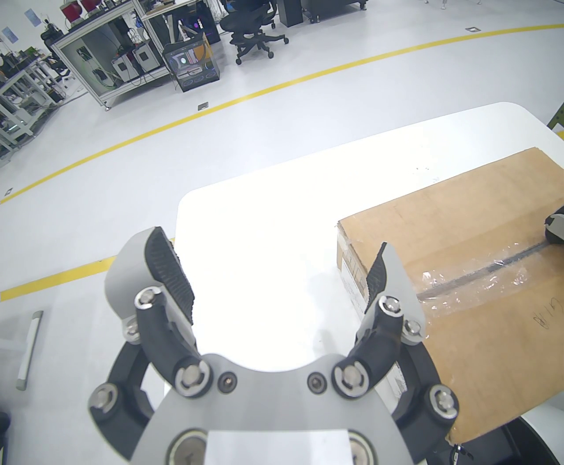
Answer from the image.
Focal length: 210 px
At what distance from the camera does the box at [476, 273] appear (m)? 0.21 m.
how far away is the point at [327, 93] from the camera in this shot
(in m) 1.78 m.
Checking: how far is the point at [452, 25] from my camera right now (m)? 2.04 m.
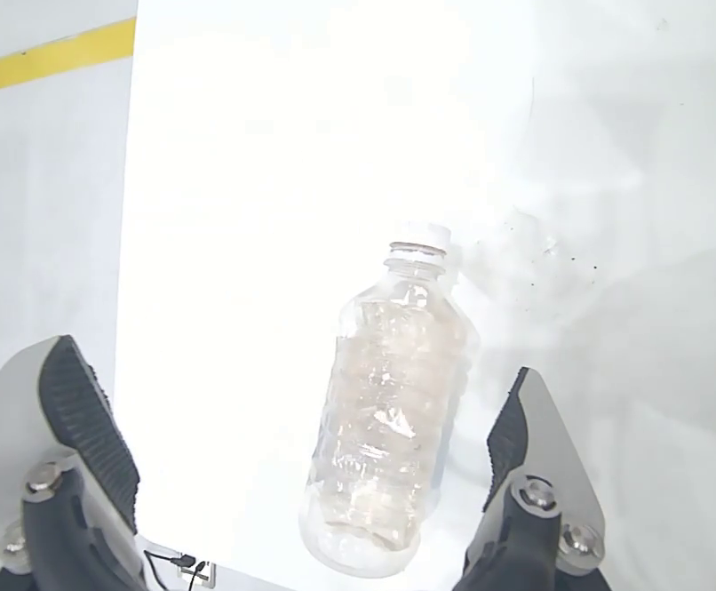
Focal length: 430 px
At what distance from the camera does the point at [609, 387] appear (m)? 0.24 m.
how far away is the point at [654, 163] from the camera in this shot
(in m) 0.24 m.
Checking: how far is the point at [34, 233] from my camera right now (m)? 1.12 m.
